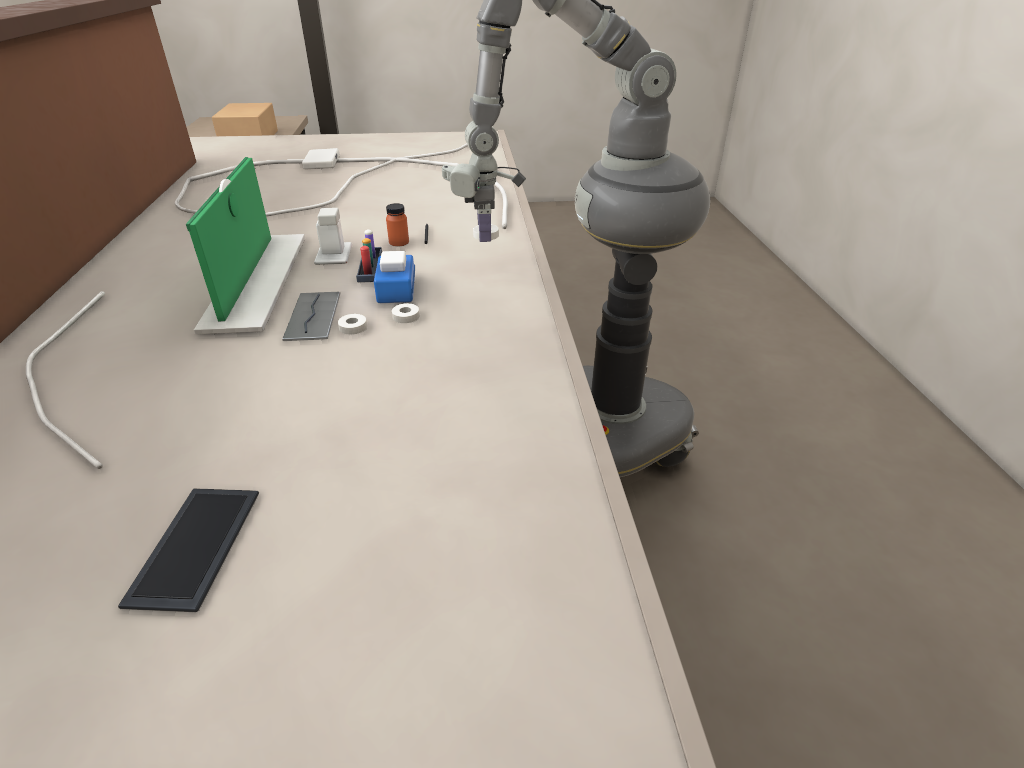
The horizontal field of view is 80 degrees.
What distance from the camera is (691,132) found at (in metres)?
4.041

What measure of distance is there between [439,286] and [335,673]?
1.034 m

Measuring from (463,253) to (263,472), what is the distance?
3.064 ft

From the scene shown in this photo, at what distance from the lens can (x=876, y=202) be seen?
2662 millimetres

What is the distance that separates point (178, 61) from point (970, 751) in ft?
14.894

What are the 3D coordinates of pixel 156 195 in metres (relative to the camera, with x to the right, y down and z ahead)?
(-1.223, -0.649, 2.103)

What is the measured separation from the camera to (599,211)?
4.837ft

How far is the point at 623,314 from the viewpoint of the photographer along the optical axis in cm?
171.0

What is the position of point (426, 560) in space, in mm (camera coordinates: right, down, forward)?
(-124, 257, 888)

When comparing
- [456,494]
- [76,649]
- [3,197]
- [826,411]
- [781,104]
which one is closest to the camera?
[76,649]

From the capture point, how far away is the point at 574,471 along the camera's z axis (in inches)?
40.87

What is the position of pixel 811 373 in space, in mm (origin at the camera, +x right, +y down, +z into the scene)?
(1257, -44, 2566)

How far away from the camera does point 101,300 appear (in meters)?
1.519

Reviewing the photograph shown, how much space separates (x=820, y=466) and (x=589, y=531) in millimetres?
1515

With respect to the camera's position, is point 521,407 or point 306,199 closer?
point 521,407

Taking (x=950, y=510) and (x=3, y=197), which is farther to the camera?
(x=950, y=510)

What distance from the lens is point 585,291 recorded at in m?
3.154

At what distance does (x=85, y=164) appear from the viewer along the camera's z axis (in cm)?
170.5

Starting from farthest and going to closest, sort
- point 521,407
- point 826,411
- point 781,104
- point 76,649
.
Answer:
point 781,104 → point 826,411 → point 521,407 → point 76,649

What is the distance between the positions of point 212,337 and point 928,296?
2533mm

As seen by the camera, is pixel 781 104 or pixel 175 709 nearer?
pixel 175 709

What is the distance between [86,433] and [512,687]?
0.904 m

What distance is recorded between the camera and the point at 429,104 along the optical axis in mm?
3790
